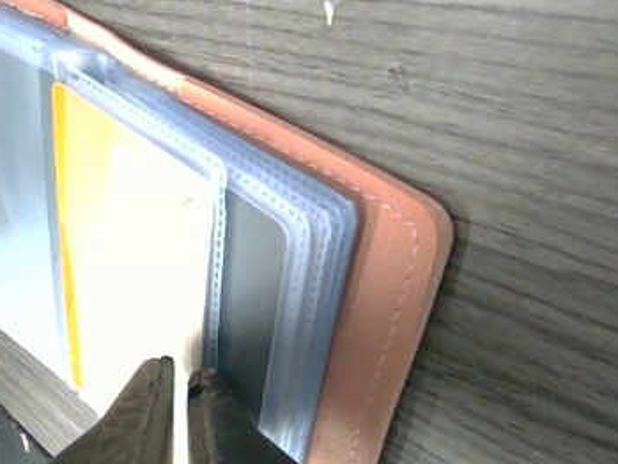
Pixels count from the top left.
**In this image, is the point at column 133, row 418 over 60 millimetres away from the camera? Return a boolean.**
true

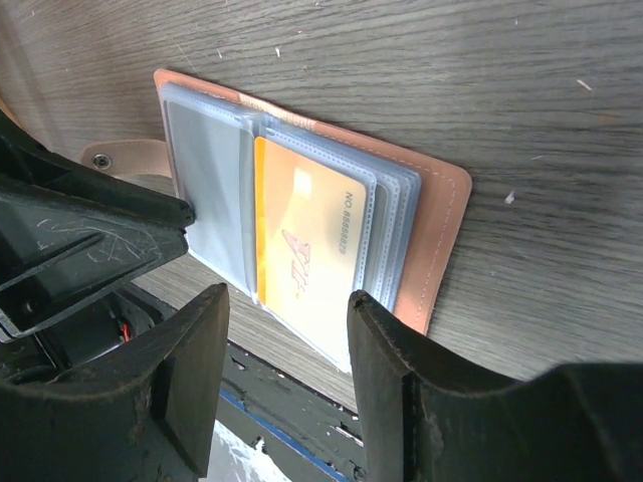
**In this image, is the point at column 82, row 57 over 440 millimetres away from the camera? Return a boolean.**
false

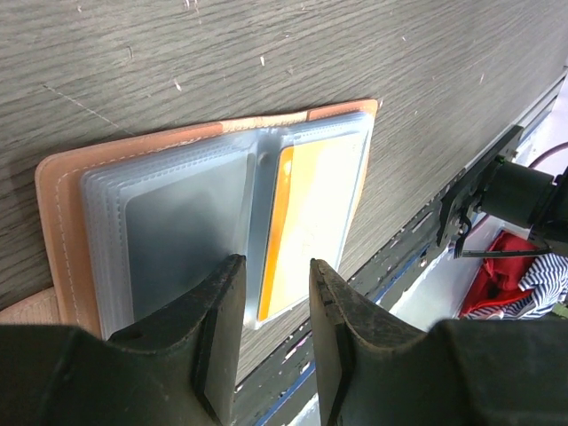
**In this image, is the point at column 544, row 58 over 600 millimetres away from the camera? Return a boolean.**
false

